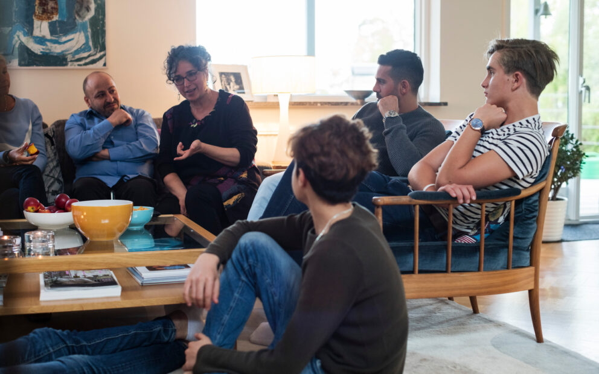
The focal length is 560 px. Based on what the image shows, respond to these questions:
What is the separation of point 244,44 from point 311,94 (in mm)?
631

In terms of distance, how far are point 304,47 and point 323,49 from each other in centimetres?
16

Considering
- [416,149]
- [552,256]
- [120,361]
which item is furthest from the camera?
[552,256]

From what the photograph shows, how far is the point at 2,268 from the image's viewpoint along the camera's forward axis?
0.34 meters

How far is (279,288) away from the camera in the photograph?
1.16 m

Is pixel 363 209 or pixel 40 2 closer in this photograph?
pixel 363 209

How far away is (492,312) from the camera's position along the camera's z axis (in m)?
2.44

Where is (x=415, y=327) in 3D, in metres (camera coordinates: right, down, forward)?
(0.45, 0.55, 2.20)

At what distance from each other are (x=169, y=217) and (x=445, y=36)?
9.67ft

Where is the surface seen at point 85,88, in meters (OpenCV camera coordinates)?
(-1.17, -0.54, 3.05)

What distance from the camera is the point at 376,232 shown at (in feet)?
3.60

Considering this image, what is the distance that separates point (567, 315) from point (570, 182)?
2.67 meters

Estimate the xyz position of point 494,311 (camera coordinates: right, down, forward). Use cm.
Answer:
(86, 55, 245)

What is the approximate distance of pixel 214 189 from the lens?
8.99ft

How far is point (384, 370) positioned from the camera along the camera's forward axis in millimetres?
1069

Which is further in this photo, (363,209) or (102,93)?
(102,93)

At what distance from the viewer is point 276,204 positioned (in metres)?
1.87

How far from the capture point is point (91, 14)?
3.49 m

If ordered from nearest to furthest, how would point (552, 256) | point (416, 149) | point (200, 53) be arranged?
point (416, 149) → point (200, 53) → point (552, 256)

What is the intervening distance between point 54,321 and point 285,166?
1.63 m

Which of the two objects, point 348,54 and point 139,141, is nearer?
point 139,141

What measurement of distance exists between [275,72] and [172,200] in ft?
3.61

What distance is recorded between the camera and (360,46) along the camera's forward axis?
4.42 meters
